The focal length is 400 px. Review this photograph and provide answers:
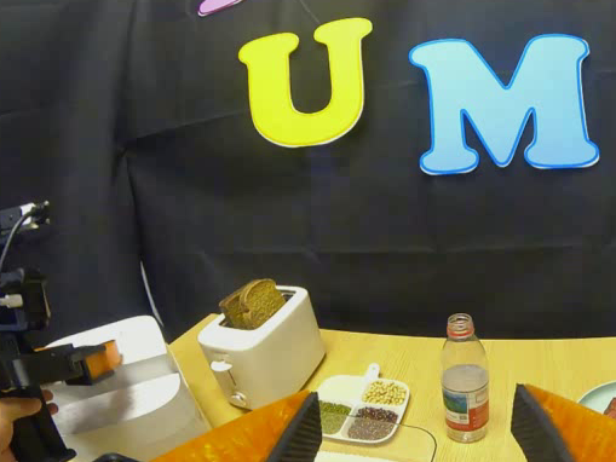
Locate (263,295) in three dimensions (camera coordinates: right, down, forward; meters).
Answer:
(-0.075, 0.116, 0.619)

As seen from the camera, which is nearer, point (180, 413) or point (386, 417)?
point (180, 413)

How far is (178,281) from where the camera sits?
1084 mm

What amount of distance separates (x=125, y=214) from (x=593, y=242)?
115.4 centimetres

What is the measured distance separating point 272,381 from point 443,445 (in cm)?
27.9

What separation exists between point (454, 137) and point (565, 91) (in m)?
0.237

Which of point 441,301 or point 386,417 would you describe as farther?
point 441,301

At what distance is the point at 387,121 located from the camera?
71.8cm

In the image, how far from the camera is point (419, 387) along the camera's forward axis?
0.563 m

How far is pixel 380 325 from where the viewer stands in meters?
0.832

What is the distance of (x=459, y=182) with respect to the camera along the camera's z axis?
67.9cm

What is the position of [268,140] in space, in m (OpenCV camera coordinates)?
(-0.096, -0.224, 0.848)

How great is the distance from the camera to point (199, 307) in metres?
1.078

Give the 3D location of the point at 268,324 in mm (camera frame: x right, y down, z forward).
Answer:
(-65, 159, 577)

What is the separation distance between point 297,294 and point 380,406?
255mm

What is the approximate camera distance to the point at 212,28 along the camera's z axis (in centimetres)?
85.7

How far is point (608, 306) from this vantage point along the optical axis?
58.1 cm

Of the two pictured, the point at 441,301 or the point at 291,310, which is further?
the point at 441,301

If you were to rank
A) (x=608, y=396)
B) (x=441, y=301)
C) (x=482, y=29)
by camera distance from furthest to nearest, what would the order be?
(x=441, y=301) > (x=482, y=29) > (x=608, y=396)

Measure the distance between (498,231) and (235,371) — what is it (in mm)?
539

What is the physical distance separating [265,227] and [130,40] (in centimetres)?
77.4

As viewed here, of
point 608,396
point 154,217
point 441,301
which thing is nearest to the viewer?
point 608,396

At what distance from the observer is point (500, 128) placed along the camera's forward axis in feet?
2.031
